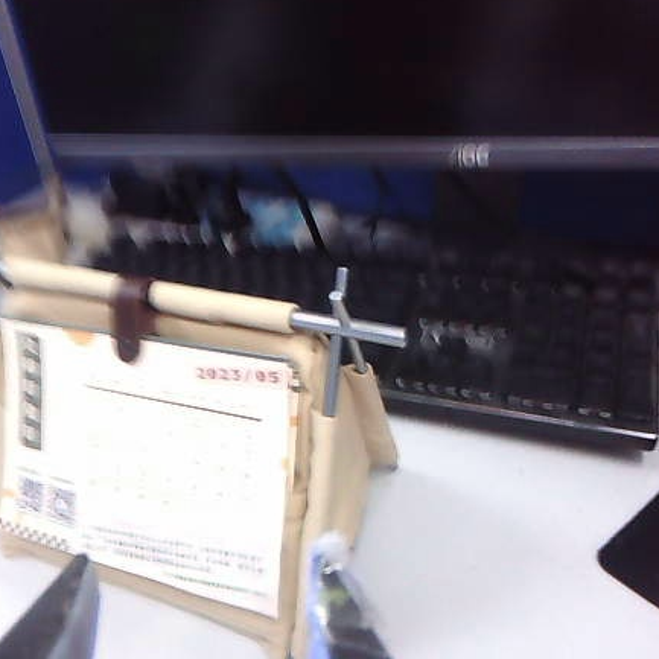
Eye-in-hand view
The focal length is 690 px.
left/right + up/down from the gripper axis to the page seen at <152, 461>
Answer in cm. Left by 4.7 centimetres, down by 15.2 centimetres.
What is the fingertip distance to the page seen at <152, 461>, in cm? 23.1 centimetres.
